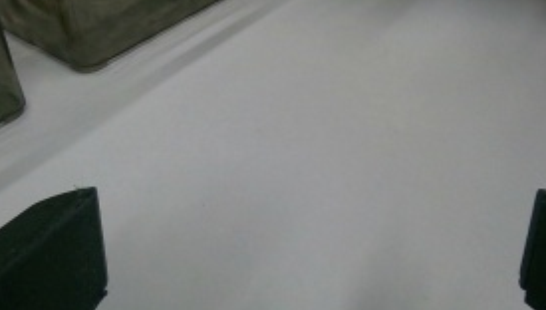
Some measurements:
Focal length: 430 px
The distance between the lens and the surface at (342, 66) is 258 mm.
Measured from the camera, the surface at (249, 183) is 184 mm away.
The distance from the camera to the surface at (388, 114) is 231 mm.
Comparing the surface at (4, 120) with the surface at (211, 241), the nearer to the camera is the surface at (211, 241).
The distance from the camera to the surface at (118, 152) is 188 mm.
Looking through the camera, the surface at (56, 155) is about 182 mm away.
